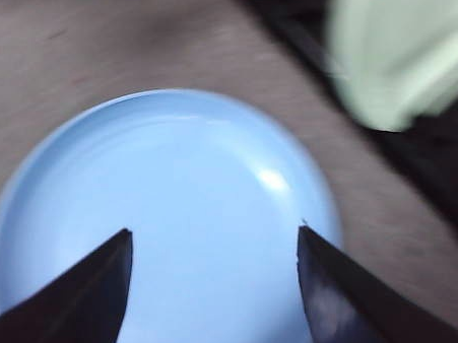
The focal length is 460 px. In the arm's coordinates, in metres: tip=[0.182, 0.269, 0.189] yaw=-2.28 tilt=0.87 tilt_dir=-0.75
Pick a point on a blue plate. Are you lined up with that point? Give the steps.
Blue plate: at (177, 197)
Where the gripper would land if lowered vertically: (199, 319)
Gap right in the image ≈ -0.017 m
Gap up in the image ≈ 0.072 m
Image right, in the arm's axes = (cos(yaw), sin(yaw)) = (cos(-2.28), sin(-2.28)) = (-0.651, -0.759)
Image up, in the arm's axes = (-sin(yaw), cos(yaw)) = (0.759, -0.651)
Move = gap right × image right + gap up × image up = -0.017 × (-0.651, -0.759) + 0.072 × (0.759, -0.651) = (0.066, -0.034) m
New position = tip + move = (0.182, 0.269) + (0.066, -0.034) = (0.248, 0.235) m
Length of the move = √(0.066² + (-0.034)²) = 0.074 m
Lined up (within 0.02 m)? 0.074 ≥ 0.02, so no
